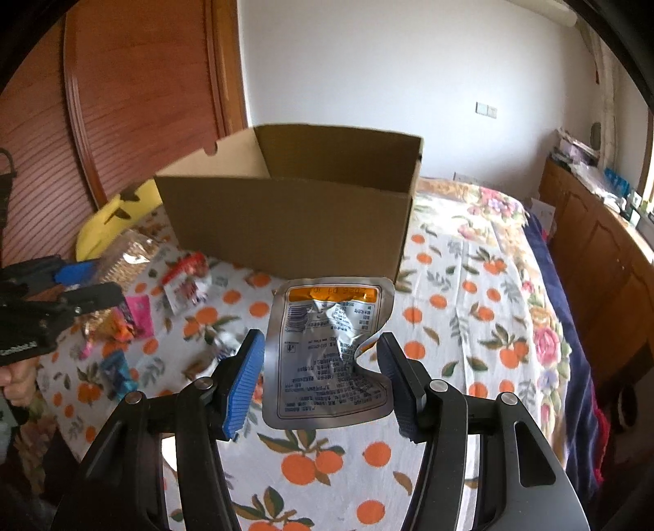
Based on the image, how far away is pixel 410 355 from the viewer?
207mm

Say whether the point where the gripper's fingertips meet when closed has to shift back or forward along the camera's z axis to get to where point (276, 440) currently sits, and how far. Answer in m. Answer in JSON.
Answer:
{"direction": "forward", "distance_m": 0.027}

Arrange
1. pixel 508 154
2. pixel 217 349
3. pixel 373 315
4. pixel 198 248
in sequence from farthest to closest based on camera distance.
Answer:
pixel 508 154 → pixel 198 248 → pixel 217 349 → pixel 373 315

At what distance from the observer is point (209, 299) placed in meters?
0.26

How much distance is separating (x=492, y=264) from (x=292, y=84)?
6.706ft

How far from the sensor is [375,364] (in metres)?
0.20

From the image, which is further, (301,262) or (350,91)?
(350,91)

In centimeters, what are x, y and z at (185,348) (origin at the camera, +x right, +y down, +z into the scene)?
(-13.5, 7.8, 21.5)

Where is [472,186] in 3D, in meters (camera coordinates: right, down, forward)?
(0.729, -0.404, 1.007)

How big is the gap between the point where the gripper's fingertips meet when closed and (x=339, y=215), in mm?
105

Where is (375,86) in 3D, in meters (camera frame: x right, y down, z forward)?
(0.390, -1.333, 1.441)

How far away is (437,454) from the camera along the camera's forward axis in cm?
4.6

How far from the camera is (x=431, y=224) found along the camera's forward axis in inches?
32.98

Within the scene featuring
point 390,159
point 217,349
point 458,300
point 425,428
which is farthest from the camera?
point 390,159

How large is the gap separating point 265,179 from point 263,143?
0.930ft

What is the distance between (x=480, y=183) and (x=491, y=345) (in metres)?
1.93

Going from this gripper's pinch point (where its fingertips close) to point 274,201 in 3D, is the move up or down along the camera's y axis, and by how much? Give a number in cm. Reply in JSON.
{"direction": "up", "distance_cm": 9.5}

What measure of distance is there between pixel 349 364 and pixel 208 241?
0.839 feet

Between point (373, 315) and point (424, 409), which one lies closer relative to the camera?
point (424, 409)

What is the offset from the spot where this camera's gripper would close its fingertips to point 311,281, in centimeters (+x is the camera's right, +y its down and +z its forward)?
(-0.7, -3.0, 1.4)

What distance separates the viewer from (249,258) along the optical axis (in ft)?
0.93

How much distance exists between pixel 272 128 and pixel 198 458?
18.37 inches

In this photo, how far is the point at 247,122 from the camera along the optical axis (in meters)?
1.90

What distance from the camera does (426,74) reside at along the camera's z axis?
124.4cm

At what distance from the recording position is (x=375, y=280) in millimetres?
137

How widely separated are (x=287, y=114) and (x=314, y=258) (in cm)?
205.1

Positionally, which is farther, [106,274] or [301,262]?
[301,262]
